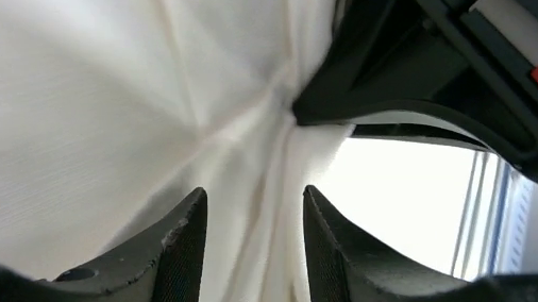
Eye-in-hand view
> how far sideways is the napkin at <69, 46> from the tool tip
Left by 0.059 m
> With 0.02 m more along my pointing direction, would I still be short of the napkin at <69, 46>?
Yes
